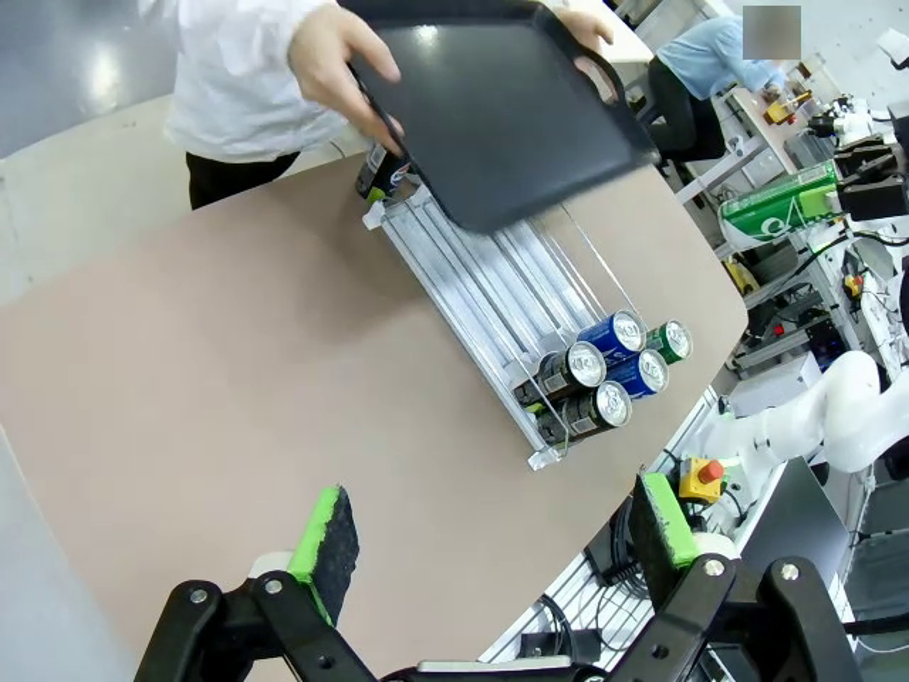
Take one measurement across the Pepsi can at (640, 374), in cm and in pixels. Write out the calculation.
Actual size ≈ 4.6 cm
Opposite edges: (632, 358), (650, 394)
Size in the image = √((650 - 632)² + (394 - 358)²) = 40 px
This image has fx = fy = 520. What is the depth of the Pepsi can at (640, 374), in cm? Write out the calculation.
Depth = focal length × actual size / size in the image = 520 × 4.6 / 40 = 59.8 cm
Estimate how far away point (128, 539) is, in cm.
38.8
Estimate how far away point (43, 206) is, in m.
1.158
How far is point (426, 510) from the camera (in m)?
0.536
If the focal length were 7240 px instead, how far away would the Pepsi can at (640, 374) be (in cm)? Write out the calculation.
Depth = focal length × actual size / size in the image = 7240 × 4.6 / 40 = 832.6 cm
